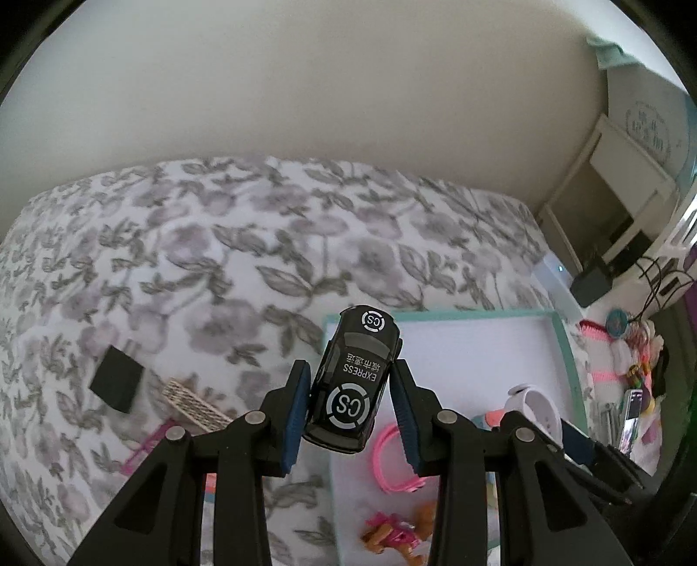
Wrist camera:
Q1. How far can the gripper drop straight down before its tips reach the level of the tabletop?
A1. ~3.8 inches

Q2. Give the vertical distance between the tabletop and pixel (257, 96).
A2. ~3.6 inches

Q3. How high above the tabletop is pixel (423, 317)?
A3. ~0.9 inches

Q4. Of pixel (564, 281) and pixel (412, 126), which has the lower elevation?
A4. pixel (564, 281)

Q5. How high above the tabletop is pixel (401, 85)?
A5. ~5.2 inches

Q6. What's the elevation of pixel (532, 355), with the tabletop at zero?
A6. ~0.0 inches

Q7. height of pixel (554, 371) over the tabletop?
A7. ~0.0 inches

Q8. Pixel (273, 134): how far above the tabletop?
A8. ~0.9 inches

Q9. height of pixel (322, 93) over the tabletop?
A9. ~3.9 inches

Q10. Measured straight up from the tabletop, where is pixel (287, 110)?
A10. ~2.6 inches

